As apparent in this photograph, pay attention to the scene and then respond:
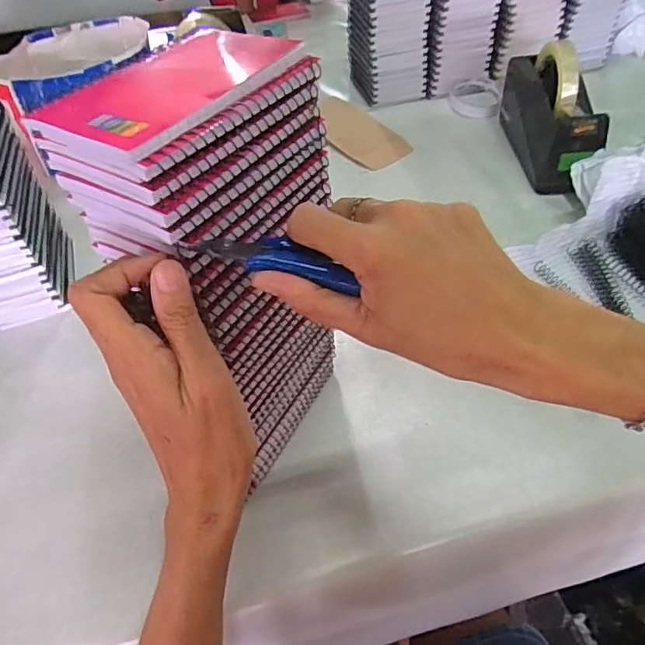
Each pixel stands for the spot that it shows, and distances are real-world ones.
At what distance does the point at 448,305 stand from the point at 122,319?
0.15 meters

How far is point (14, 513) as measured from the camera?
418mm

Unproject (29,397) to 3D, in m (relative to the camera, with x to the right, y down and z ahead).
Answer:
(-0.279, 0.071, 0.488)

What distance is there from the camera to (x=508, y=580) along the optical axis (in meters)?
0.43

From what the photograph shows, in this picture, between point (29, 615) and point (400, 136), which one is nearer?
point (29, 615)

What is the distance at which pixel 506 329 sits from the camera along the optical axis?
0.22 m

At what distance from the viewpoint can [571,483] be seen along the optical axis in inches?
15.55

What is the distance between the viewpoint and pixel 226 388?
0.24 meters

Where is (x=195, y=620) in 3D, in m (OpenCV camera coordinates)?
(-0.061, 0.142, 0.245)

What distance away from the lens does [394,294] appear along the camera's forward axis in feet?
0.74

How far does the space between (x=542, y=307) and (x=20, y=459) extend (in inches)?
17.44

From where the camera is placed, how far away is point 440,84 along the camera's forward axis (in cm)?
78.2

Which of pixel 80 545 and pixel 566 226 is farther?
pixel 566 226

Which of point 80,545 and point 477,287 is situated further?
point 80,545

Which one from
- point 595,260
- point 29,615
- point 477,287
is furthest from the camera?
point 595,260

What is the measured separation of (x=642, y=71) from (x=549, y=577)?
777 millimetres

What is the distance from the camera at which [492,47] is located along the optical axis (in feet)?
2.48

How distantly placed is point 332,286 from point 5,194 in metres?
0.39

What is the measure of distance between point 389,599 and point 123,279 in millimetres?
321

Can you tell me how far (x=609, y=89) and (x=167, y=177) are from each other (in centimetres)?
82.7

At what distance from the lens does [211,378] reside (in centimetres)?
24.1

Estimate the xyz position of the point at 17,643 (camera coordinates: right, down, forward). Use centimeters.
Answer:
(-21.0, 22.1, 35.4)

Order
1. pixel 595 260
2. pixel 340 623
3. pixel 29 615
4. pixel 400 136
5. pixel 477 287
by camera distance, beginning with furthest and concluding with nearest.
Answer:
1. pixel 400 136
2. pixel 595 260
3. pixel 340 623
4. pixel 29 615
5. pixel 477 287
